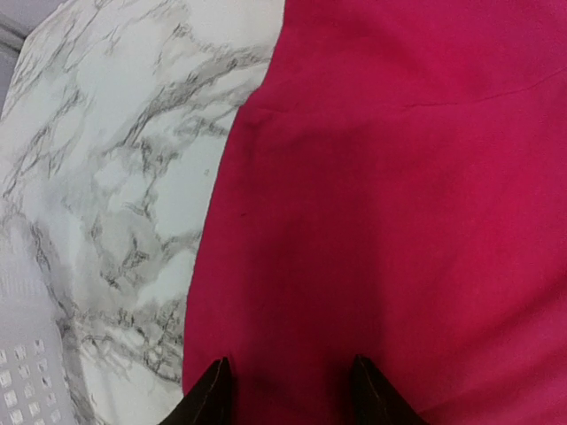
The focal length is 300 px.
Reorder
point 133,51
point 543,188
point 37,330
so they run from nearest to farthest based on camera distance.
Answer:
point 543,188 < point 37,330 < point 133,51

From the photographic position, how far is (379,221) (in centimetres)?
9.3

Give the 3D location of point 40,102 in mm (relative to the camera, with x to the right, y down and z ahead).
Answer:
(-203, -95, 172)

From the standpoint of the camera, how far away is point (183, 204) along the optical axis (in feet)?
0.396

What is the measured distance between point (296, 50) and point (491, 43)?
8.1cm

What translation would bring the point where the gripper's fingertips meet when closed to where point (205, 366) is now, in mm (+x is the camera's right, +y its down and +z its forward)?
(-34, 4, 11)

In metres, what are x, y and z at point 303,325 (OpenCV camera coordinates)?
(0.005, 0.035, 0.094)

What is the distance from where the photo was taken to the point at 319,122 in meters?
0.101

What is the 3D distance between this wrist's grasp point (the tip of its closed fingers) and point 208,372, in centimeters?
2.9

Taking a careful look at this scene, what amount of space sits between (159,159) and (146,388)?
0.360ft

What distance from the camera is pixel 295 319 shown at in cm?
9.4

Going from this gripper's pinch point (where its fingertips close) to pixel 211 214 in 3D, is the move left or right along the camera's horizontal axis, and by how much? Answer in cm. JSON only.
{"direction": "left", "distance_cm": 3.0}

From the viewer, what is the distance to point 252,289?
0.098m

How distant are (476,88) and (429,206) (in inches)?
1.98

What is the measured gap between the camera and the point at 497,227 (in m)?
0.083

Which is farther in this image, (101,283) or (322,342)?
(101,283)

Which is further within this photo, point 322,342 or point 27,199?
point 27,199

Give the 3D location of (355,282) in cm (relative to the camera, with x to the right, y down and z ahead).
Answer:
(2.1, 2.0, 9.2)

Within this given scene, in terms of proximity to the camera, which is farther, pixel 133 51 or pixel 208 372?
pixel 133 51

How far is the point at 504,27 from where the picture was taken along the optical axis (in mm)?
85

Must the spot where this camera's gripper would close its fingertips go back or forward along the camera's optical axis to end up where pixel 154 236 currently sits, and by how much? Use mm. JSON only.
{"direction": "forward", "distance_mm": 30}

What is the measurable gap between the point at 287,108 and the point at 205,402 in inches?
3.88

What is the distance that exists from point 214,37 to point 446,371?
0.174 meters

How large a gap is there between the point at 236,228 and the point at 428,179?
0.067 meters

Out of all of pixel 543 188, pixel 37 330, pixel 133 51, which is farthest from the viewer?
pixel 133 51

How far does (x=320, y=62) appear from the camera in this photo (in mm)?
103

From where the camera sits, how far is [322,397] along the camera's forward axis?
89 millimetres
